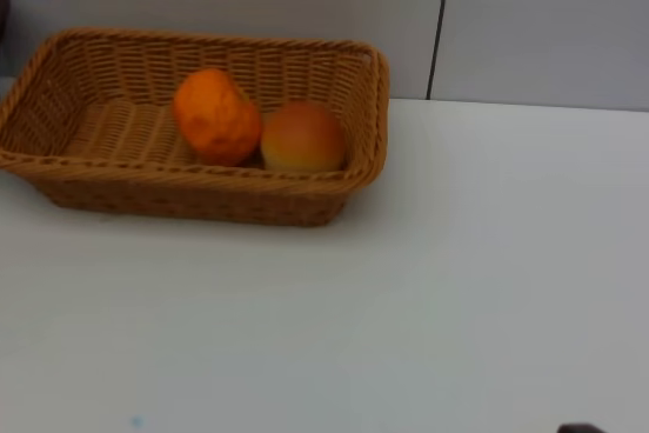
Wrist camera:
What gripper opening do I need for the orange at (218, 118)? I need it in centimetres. 7.0
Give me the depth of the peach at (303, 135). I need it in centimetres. 49.1
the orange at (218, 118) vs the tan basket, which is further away tan basket
